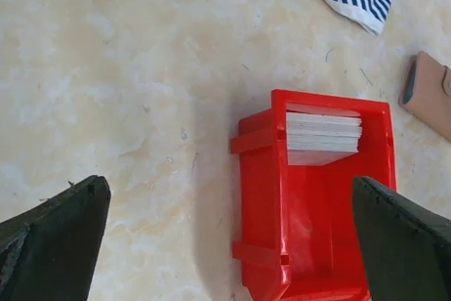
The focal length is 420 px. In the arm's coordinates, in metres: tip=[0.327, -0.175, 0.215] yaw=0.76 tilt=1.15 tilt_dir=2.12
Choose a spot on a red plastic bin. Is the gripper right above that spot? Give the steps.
Red plastic bin: pixel (314, 279)
Spot straight below the gripper: (121, 211)
Offset right in the image ≈ 0.178 m
Offset up in the image ≈ -0.056 m
Image right, in the arm's axes = (cos(yaw), sin(yaw)) = (cos(0.76), sin(0.76)) = (0.725, 0.689)
Image up, in the arm's axes = (-sin(yaw), cos(yaw)) = (-0.689, 0.725)
Move = offset right × image right + offset up × image up = 0.178 × (0.725, 0.689) + (-0.056) × (-0.689, 0.725) = (0.168, 0.082) m
Target = tip + move = (0.327, -0.175) + (0.168, 0.082) = (0.495, -0.093) m
Length of the move = √(0.168² + 0.082²) = 0.187 m
Lined up (within 0.02 m)? 0.187 ≥ 0.02, so no
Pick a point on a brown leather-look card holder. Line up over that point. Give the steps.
Brown leather-look card holder: pixel (438, 99)
Spot straight below the gripper: (121, 211)
Offset right in the image ≈ 0.349 m
Offset up in the image ≈ 0.135 m
Image right, in the arm's axes = (cos(yaw), sin(yaw)) = (cos(0.76), sin(0.76)) = (0.725, 0.689)
Image up, in the arm's axes = (-sin(yaw), cos(yaw)) = (-0.689, 0.725)
Move = offset right × image right + offset up × image up = 0.349 × (0.725, 0.689) + 0.135 × (-0.689, 0.725) = (0.160, 0.338) m
Target = tip + move = (0.327, -0.175) + (0.160, 0.338) = (0.487, 0.163) m
Length of the move = √(0.160² + 0.338²) = 0.374 m
Already lined up (within 0.02 m)? 0.374 ≥ 0.02, so no
